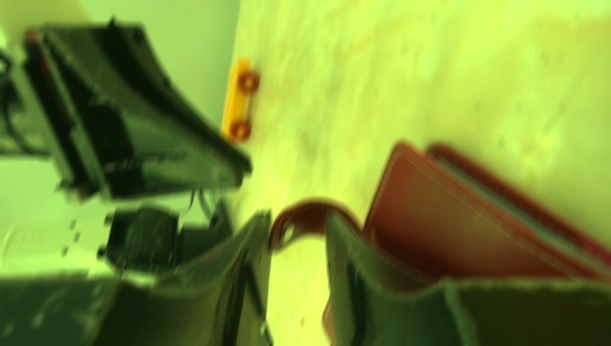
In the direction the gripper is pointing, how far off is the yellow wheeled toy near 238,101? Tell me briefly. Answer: 25.7 cm.
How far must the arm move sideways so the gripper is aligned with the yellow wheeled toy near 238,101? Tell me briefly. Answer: For the yellow wheeled toy near 238,101: 8.3 cm to the left.
